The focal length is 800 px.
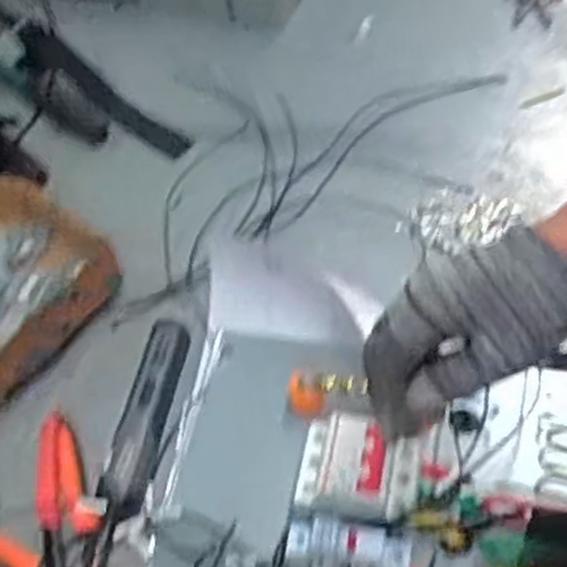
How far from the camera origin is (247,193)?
30.91 inches

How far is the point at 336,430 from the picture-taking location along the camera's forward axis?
21.40 inches

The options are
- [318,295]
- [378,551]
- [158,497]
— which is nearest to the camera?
[378,551]

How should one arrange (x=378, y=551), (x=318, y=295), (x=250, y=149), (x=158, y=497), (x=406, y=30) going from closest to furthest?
(x=378, y=551)
(x=158, y=497)
(x=318, y=295)
(x=250, y=149)
(x=406, y=30)

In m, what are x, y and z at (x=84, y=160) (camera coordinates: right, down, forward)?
(-0.206, -0.128, 0.818)

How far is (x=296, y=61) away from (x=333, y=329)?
53.3 cm

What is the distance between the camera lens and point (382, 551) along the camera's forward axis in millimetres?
503

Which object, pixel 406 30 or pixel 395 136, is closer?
pixel 395 136

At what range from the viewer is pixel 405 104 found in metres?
0.829

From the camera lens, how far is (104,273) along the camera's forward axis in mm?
685

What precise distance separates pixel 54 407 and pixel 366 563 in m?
0.297

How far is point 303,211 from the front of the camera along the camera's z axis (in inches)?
29.38

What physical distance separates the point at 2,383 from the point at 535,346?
432 mm

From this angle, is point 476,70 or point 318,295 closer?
point 318,295

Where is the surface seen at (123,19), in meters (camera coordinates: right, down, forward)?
(-0.212, -0.347, 1.026)

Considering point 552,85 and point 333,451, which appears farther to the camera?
point 552,85

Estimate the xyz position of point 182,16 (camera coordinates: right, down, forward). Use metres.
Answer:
(-0.132, -0.347, 1.010)

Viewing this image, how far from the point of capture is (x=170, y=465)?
2.052 feet

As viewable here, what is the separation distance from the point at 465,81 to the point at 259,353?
39.6 cm

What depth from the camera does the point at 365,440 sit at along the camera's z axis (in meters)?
0.534

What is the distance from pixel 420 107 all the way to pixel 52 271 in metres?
0.407

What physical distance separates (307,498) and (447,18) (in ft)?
2.629

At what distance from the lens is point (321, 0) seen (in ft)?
3.462
